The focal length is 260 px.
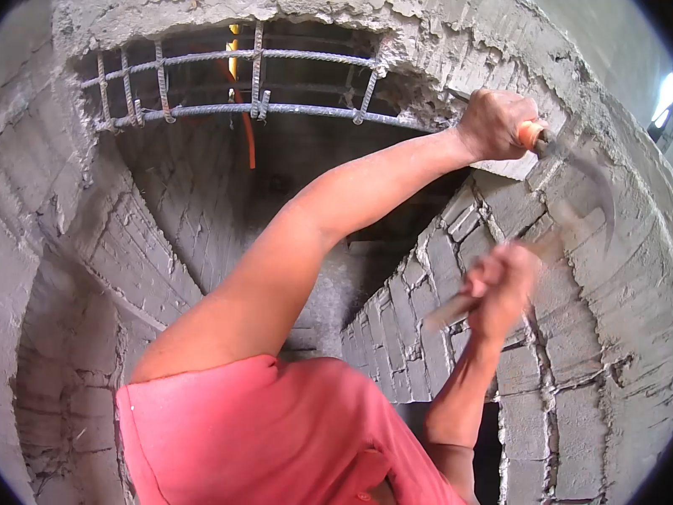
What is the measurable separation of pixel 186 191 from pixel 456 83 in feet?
3.71

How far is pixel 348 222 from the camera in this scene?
0.30 meters

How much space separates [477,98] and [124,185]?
2.429 feet

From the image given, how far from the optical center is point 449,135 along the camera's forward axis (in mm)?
282

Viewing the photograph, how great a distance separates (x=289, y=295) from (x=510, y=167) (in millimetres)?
613

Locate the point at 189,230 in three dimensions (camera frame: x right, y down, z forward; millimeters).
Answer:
(-712, -107, 1107)

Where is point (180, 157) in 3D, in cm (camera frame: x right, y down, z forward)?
(-67.1, -41.0, 91.2)

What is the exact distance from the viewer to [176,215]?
36.72 inches

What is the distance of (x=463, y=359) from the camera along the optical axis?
12.08 inches

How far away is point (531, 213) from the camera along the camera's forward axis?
541 millimetres

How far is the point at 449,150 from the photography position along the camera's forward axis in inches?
10.85

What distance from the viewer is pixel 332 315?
9.197 feet

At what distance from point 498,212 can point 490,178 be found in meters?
0.11

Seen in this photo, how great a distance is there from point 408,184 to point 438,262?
813 millimetres

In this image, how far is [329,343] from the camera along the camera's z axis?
2.64 m

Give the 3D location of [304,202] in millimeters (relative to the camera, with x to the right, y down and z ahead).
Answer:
(-36, -57, 285)

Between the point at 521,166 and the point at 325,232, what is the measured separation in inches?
22.32

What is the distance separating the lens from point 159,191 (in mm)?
766
